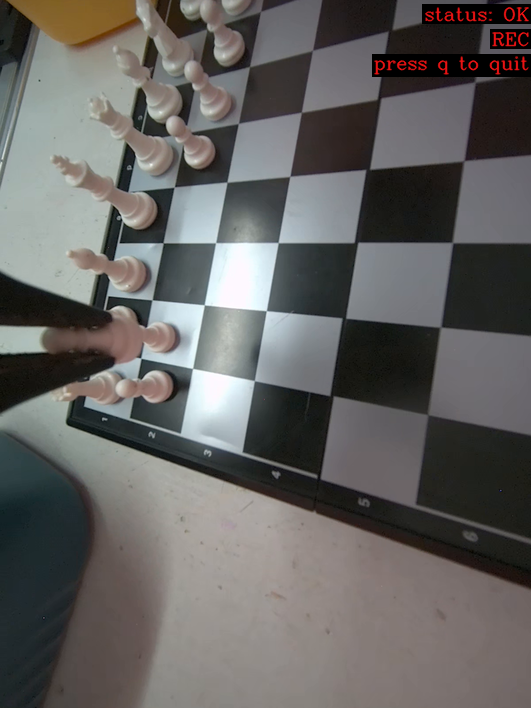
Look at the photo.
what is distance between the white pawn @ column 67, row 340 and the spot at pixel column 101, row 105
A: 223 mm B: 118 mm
B
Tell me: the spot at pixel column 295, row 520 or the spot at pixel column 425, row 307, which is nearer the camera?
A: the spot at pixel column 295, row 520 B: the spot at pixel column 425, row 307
B
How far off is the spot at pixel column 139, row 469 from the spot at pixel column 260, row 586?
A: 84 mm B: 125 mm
A
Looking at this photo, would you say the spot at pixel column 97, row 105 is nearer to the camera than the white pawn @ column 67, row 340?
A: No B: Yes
A
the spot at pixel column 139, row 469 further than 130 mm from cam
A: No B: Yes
B
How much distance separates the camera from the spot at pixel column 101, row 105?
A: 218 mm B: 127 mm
B
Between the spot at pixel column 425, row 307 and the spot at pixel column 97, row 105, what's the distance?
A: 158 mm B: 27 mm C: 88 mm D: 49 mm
A
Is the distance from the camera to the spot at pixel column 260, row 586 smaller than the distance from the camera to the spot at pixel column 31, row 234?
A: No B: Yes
B
